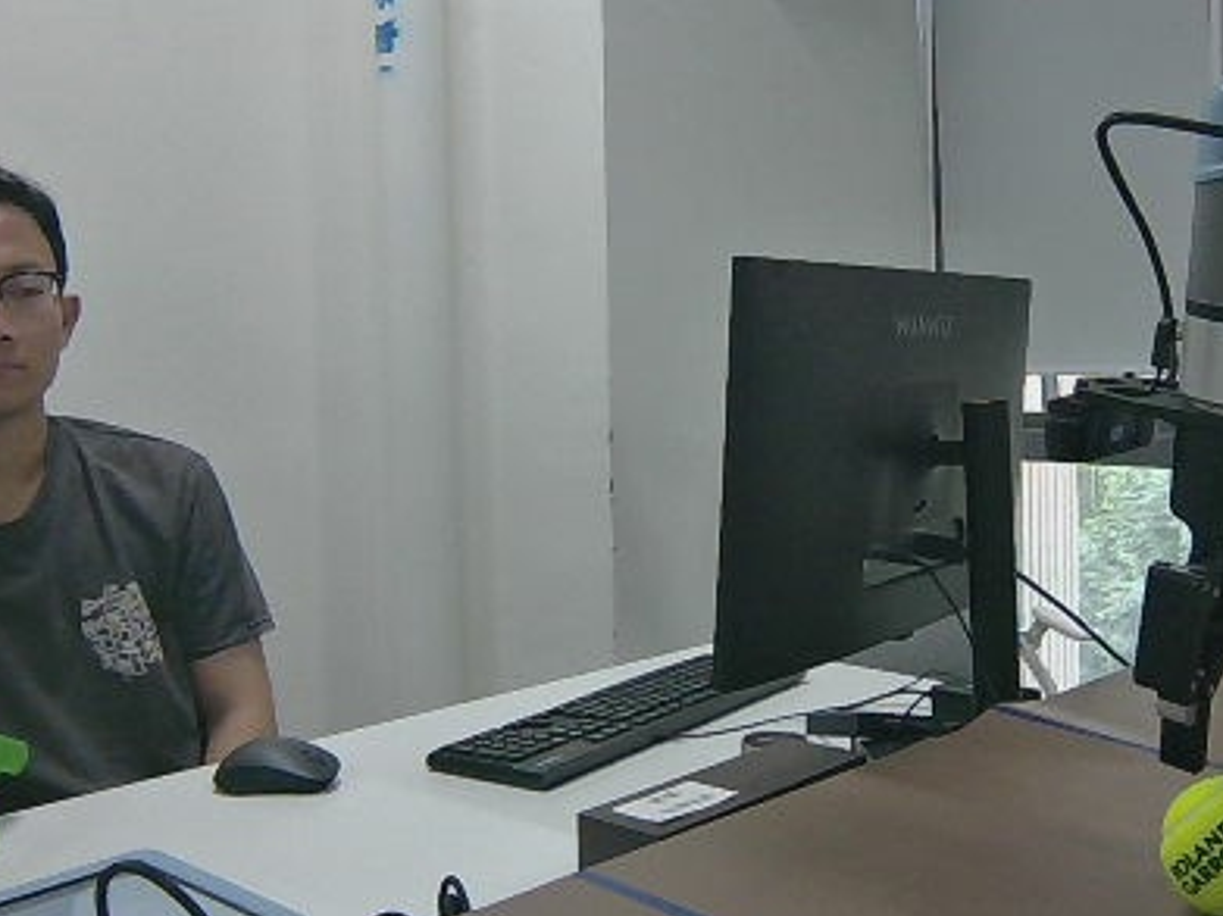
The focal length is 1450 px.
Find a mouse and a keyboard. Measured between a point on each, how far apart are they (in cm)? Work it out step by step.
Mouse: pixel (273, 764), depth ~ 125.3 cm
Keyboard: pixel (558, 742), depth ~ 133.7 cm
Difference in the image plane ~ 23.1 cm
Depth difference = 133.7 - 125.3 = 8.4 cm
Distance = sqrt(difference in the image plane**2 + depth difference**2) = sqrt(23.1**2 + 8.4**2) = 24.6 cm
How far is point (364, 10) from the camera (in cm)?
265.4
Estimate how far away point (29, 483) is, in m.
1.481
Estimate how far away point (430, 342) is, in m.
2.551
